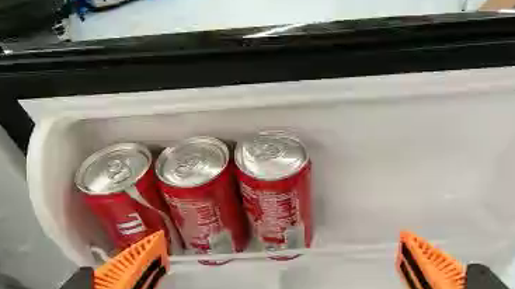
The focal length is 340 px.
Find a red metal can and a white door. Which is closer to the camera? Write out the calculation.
Red metal can: pixel (277, 194), depth ~ 23.0 cm
White door: pixel (448, 135), depth ~ 26.7 cm
Compare the depths: 23.0 < 26.7
Answer: red metal can
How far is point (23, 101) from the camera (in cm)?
23.8
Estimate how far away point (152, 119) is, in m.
0.248
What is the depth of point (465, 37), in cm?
21.7
